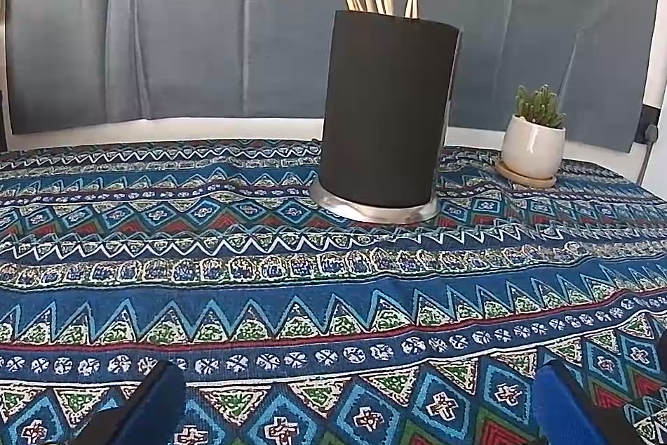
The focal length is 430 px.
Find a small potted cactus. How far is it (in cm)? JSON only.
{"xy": [534, 137], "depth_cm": 47.5}
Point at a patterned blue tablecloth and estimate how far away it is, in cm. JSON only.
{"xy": [289, 278], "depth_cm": 26.3}
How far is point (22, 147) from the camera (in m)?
0.517
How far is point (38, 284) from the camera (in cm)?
21.5
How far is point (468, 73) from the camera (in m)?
0.642
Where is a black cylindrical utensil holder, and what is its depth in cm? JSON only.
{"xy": [388, 113], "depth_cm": 31.8}
